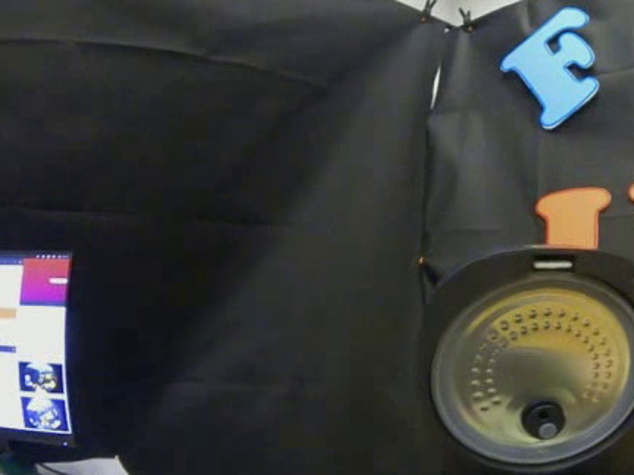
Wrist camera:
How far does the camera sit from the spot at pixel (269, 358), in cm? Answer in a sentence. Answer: Measured from the camera, the spot at pixel (269, 358) is 88.4 cm away.
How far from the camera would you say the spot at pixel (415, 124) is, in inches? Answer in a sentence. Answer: The range from the camera to the spot at pixel (415, 124) is 44.8 in.
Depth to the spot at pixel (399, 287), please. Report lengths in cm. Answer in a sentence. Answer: From where the picture was taken, the spot at pixel (399, 287) is about 99.1 cm away.
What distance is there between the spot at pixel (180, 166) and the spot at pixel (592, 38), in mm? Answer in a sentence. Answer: In the real scene, the spot at pixel (180, 166) and the spot at pixel (592, 38) are separated by 918 mm, point to point.
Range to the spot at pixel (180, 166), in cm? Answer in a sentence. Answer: In camera coordinates, the spot at pixel (180, 166) has a depth of 87.3 cm.
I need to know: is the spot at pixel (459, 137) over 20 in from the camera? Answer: Yep.
